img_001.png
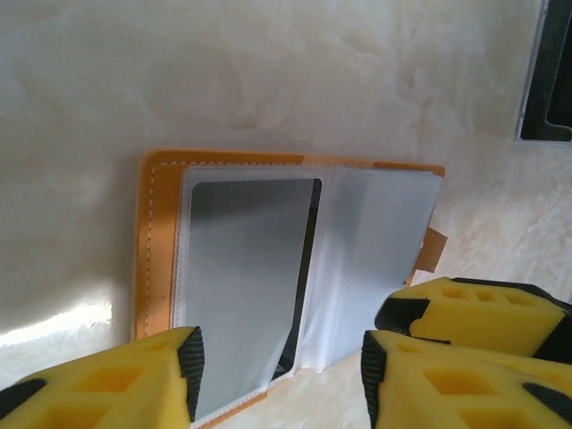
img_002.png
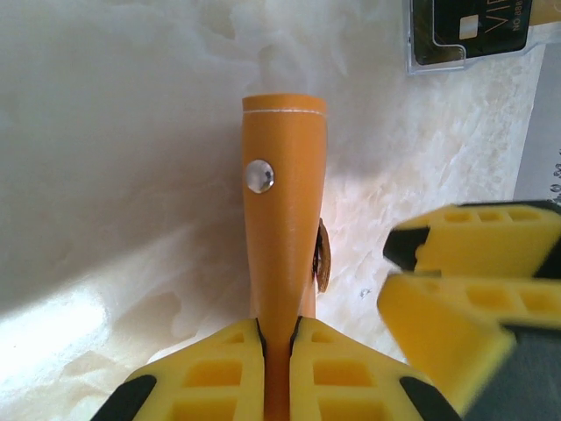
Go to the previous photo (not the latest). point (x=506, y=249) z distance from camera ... 12 in
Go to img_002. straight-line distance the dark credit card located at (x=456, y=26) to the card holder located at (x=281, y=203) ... 7 in
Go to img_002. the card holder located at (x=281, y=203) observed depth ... 3 in
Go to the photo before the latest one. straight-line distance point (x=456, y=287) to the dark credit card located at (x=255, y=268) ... 3 in
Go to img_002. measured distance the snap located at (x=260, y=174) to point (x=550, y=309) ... 3 in
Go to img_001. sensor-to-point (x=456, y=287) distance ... 6 in
